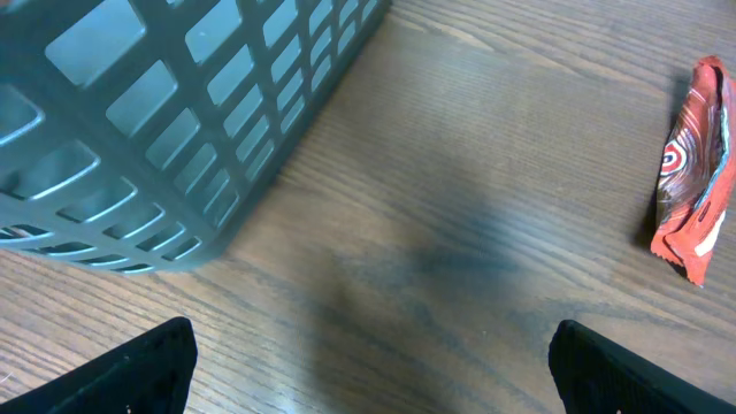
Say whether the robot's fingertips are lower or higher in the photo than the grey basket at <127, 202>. In the photo, the robot's fingertips appear lower than the grey basket at <127, 202>.
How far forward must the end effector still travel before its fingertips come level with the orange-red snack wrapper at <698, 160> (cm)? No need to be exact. 16 cm along the approach axis.
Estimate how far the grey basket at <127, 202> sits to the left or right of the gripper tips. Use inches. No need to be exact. Approximately 3 in to the left.
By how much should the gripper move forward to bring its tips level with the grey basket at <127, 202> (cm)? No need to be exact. 5 cm or so.
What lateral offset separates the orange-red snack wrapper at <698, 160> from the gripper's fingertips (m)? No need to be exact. Just about 0.22 m to the right.
